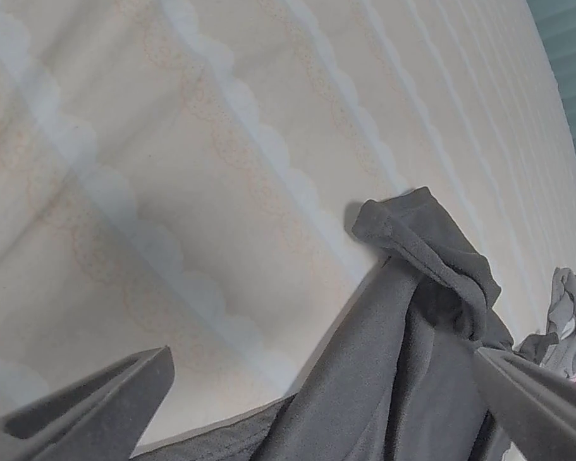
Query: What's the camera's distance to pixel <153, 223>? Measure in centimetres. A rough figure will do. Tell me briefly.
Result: The range from the camera to pixel <153, 223> is 13 cm.
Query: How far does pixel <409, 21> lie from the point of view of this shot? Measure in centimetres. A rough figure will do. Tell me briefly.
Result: The range from the camera to pixel <409, 21> is 25 cm.
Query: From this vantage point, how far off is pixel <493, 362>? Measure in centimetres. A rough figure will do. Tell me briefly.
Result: From where the picture was taken, pixel <493, 362> is about 8 cm away.
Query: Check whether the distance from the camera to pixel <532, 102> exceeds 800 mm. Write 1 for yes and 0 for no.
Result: 0
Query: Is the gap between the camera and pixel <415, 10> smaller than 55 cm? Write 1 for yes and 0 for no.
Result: 1
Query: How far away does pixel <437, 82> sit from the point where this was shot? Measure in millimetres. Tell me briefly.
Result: Pixel <437, 82> sits 273 mm from the camera.
